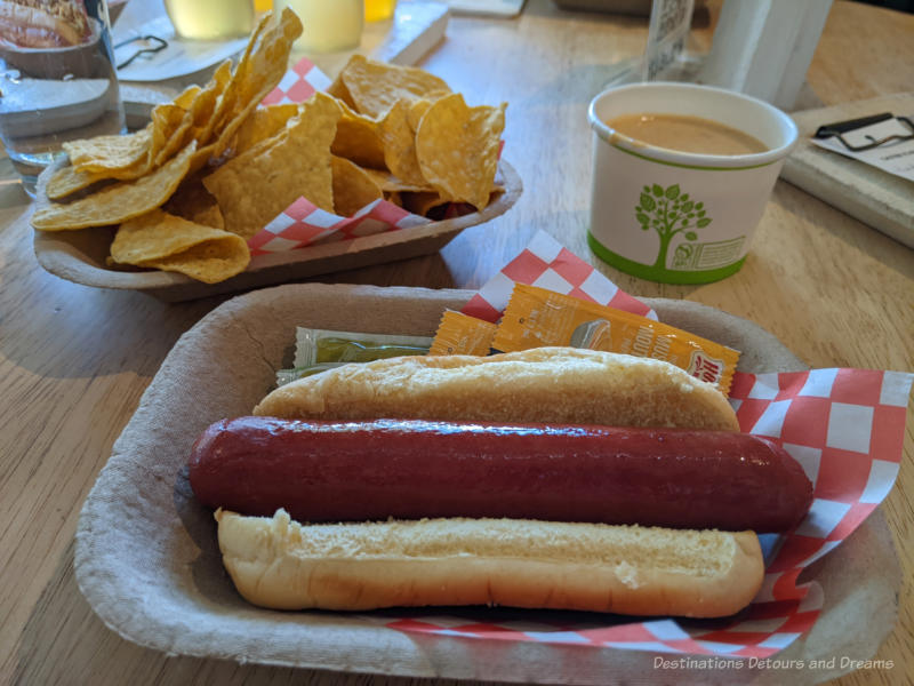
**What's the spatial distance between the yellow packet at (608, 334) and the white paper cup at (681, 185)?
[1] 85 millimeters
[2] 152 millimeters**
1

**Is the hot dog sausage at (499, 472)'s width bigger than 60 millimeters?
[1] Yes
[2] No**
2

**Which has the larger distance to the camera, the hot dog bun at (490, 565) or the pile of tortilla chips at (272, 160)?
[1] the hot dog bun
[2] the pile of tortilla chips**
2

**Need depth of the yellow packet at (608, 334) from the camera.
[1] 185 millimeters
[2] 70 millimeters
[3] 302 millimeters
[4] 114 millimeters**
3

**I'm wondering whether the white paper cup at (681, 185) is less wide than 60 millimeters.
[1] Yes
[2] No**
2

